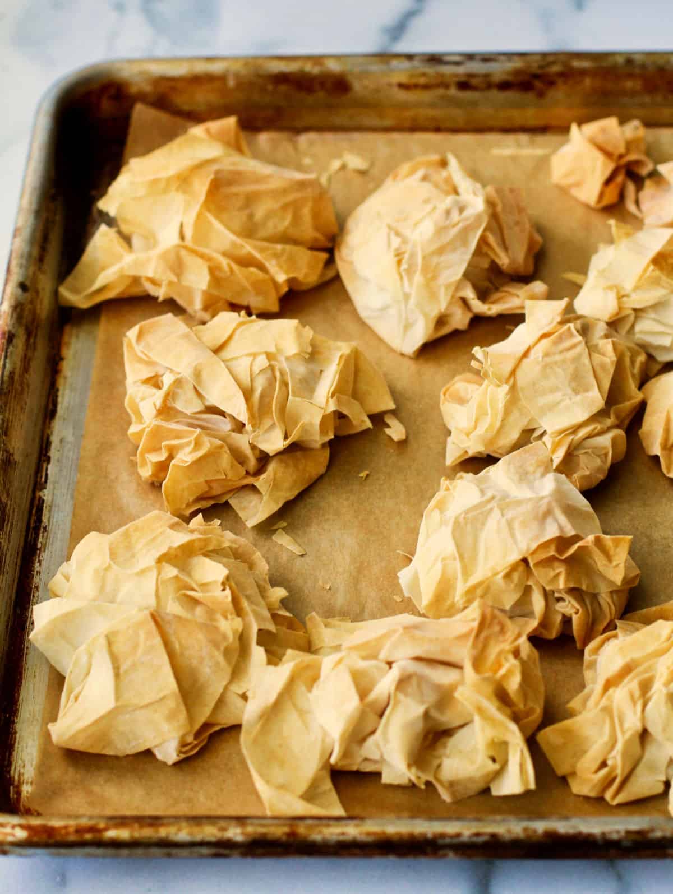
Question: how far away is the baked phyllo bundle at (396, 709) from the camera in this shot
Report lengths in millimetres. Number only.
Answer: 690

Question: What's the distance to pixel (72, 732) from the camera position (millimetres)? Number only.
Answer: 704

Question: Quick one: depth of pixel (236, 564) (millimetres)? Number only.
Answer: 745

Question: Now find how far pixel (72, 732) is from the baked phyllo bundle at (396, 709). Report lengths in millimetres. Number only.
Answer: 130

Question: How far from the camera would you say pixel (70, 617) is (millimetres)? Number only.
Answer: 724

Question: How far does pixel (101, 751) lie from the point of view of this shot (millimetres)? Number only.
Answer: 710

